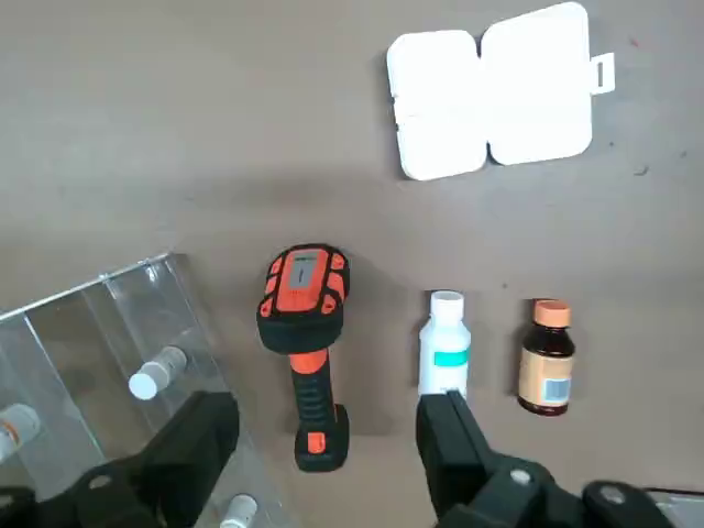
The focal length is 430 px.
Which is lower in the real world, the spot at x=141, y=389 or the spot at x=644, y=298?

The spot at x=644, y=298

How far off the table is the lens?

Around 389 mm

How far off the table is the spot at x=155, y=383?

Around 57 mm

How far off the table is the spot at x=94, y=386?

Around 0 mm

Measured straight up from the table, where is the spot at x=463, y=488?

Around 303 mm

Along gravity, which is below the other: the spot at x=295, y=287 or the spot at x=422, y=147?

The spot at x=422, y=147

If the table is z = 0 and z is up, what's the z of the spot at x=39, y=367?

Around 89 mm

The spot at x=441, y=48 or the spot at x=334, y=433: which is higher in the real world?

The spot at x=334, y=433

